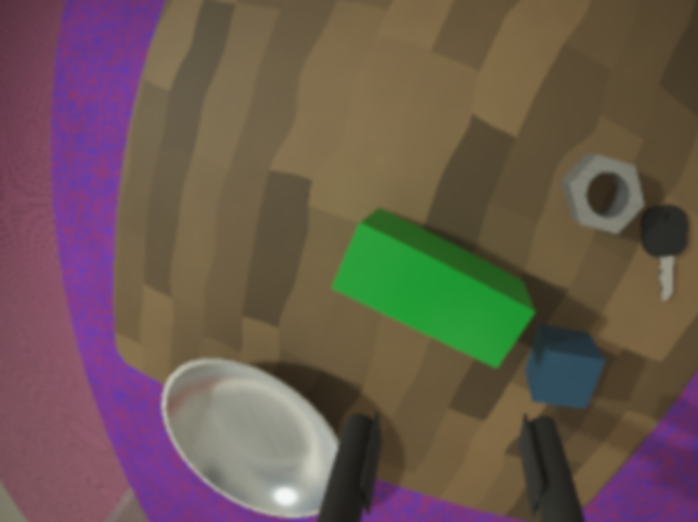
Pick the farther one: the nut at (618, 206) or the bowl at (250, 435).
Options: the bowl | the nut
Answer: the bowl
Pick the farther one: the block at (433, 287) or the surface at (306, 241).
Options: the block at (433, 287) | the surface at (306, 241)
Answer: the surface at (306, 241)
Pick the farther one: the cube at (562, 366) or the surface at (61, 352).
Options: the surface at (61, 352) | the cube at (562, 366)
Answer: the surface at (61, 352)
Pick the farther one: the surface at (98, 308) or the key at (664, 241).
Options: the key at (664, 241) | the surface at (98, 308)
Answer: the surface at (98, 308)
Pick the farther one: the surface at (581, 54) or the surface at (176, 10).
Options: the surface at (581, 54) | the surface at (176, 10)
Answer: the surface at (176, 10)
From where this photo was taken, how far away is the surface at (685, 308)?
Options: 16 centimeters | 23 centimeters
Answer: 16 centimeters
